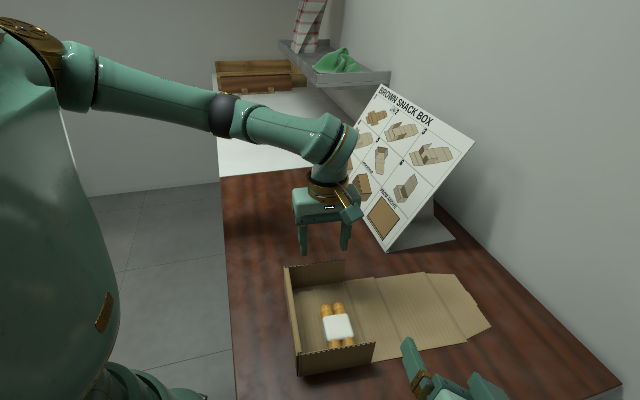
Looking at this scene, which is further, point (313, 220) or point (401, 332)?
point (401, 332)

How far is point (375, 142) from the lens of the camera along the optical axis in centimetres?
88.2

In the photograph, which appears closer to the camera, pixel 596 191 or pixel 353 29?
pixel 596 191

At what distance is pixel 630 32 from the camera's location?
0.441 m

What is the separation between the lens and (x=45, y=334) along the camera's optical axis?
0.346 metres

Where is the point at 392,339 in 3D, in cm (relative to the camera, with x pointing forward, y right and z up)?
(55.3, 12.6, -24.3)

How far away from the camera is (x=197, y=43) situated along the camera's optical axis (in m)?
1.911

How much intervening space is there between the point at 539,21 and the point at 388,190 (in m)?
0.426

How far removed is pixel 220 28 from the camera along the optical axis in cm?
190.1

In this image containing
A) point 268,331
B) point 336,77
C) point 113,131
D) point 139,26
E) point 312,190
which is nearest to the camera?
point 312,190

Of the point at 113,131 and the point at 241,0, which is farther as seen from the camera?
the point at 113,131

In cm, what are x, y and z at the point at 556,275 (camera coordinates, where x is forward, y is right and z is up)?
(59.6, 44.4, -14.2)

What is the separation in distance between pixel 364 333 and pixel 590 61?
57.0cm

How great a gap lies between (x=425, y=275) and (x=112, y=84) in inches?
26.63

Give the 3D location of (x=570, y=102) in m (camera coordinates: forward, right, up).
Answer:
(0.530, 0.418, 0.163)

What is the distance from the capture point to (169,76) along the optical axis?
1.965 m

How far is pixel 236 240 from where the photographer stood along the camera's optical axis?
752mm

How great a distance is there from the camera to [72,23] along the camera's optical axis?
1.697m

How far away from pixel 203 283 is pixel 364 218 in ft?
3.796

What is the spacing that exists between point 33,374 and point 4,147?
233 millimetres

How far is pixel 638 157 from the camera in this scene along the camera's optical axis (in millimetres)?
452

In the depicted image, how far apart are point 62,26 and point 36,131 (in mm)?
1895

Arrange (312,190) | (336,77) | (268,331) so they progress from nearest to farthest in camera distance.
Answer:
(312,190) < (268,331) < (336,77)
